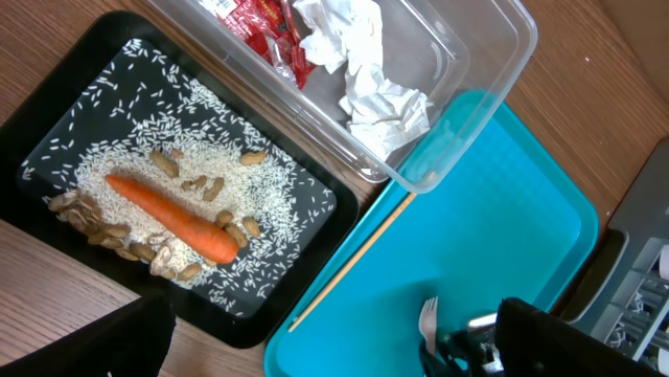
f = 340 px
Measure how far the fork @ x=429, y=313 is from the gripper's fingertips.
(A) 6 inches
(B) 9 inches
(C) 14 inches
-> C
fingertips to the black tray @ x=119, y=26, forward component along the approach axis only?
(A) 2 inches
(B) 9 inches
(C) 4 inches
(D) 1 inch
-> B
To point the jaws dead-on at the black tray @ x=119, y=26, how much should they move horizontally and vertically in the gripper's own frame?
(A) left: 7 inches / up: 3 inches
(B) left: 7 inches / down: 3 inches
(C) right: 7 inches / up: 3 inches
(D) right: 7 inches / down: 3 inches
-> A
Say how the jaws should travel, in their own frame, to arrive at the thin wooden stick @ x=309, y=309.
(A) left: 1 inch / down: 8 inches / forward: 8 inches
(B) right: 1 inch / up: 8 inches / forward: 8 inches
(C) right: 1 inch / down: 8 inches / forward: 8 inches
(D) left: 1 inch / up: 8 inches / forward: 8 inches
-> A
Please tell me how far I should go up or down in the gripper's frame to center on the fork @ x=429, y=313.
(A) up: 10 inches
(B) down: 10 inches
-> B
